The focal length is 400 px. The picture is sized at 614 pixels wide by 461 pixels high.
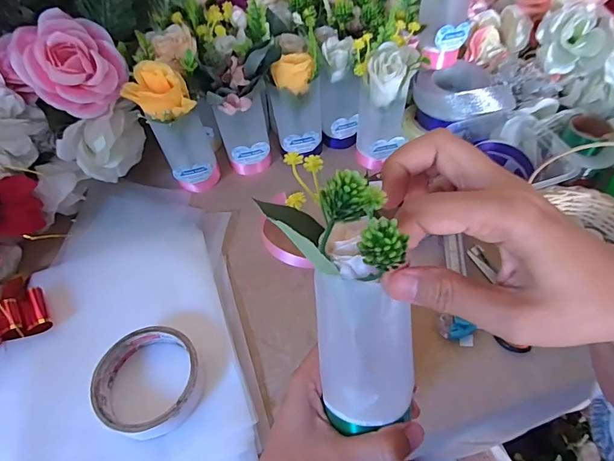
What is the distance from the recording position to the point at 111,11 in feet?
1.297

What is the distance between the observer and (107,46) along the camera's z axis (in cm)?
40.1

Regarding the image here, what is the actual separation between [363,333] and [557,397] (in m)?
0.246

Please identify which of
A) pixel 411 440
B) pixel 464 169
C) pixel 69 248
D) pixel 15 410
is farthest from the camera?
pixel 69 248

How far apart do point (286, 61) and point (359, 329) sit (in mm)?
319

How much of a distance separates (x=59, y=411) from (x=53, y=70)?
309 millimetres

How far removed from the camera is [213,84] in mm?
420

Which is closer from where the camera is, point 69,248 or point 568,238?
point 568,238

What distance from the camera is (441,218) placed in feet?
0.584

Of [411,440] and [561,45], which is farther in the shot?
[561,45]

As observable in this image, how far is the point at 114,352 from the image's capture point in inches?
13.81

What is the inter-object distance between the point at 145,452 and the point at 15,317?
18.1 centimetres

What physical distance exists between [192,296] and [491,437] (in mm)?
318

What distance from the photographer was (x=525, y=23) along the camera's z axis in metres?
0.474

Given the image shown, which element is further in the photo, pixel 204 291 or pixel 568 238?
pixel 204 291

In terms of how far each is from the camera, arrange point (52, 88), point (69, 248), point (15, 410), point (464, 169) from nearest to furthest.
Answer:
point (464, 169) < point (15, 410) < point (52, 88) < point (69, 248)

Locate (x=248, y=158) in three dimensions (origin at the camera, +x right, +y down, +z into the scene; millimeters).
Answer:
(-71, -88, 490)

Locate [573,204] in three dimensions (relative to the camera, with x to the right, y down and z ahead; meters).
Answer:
(0.274, -0.027, 0.414)

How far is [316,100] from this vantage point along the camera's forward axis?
1.570 ft

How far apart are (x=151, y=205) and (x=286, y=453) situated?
34.4 centimetres

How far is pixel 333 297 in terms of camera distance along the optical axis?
0.212 m

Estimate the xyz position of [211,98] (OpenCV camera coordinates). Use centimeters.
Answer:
(-9.7, -13.4, 40.8)

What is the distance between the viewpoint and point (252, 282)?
16.41 inches
